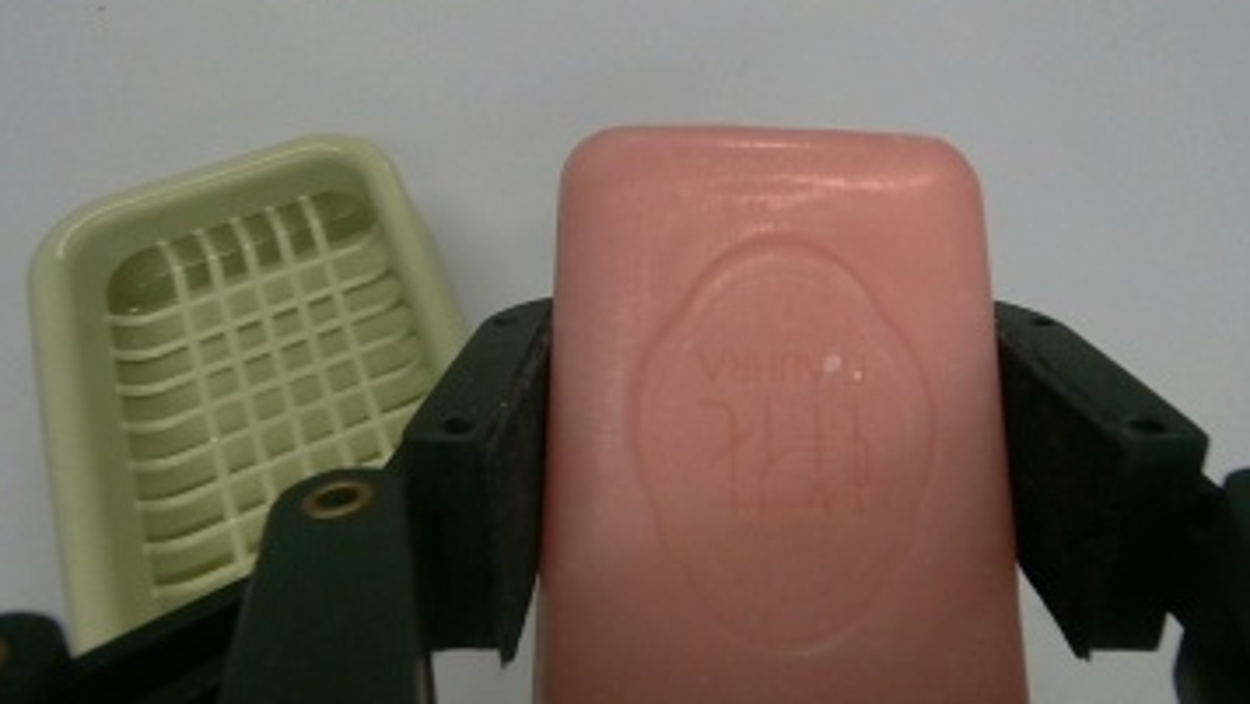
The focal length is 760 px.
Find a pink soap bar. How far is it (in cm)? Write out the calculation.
Position in the image: (779, 590)
Endpoints: (551, 429), (999, 429)
Apparent span = 999 − 551 = 448 px
Real span ≈ 4.5 cm
Depth = focal length × real span ÷ apparent span = 760 × 4.5 ÷ 448 = 7.6 cm
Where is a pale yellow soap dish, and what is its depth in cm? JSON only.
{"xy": [253, 330], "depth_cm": 18.5}
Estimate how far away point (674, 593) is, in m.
0.069
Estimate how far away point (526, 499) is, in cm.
7.4
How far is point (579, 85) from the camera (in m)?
0.247
